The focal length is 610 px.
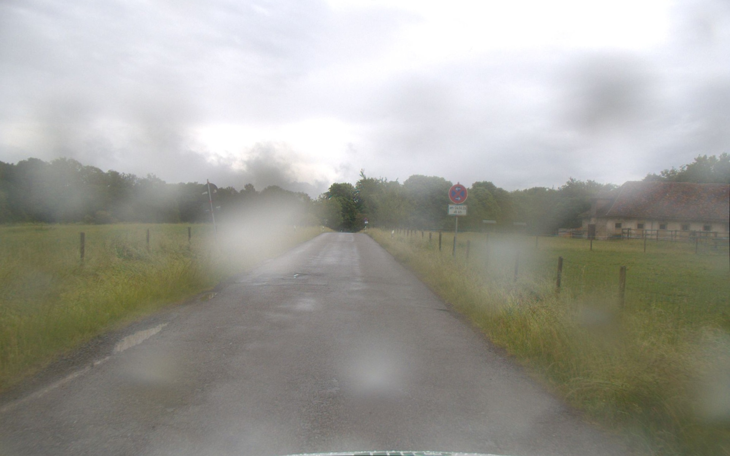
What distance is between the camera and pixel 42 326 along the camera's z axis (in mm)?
6972

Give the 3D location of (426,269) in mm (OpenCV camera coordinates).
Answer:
(1796, 1415, 19937)

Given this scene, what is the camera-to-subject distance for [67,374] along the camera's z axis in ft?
20.5

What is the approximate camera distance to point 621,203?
261 feet

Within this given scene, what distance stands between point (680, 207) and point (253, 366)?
8396 cm

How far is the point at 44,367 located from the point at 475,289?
7850 millimetres

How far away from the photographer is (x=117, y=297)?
10.1 metres

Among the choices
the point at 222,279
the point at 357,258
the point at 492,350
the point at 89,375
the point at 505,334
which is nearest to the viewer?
the point at 89,375

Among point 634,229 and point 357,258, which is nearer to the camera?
point 357,258

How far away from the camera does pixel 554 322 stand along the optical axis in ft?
23.0

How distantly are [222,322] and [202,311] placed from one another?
1.35 m

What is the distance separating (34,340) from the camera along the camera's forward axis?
6755mm

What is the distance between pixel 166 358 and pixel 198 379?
119 cm

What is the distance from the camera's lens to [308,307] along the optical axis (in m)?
11.1

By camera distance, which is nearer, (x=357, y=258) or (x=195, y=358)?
(x=195, y=358)

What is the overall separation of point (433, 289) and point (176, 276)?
619cm

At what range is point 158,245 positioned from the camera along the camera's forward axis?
62.0ft

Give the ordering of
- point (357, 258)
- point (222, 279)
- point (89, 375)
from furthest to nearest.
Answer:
point (357, 258)
point (222, 279)
point (89, 375)

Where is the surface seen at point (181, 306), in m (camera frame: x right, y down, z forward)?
(-3.43, 1.42, 11.11)

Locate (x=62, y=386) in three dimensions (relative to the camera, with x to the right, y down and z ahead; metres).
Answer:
(-2.95, 1.48, 5.87)

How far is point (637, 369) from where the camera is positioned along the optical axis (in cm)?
470

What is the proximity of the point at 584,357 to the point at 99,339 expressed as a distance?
230 inches

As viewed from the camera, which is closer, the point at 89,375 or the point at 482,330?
the point at 89,375
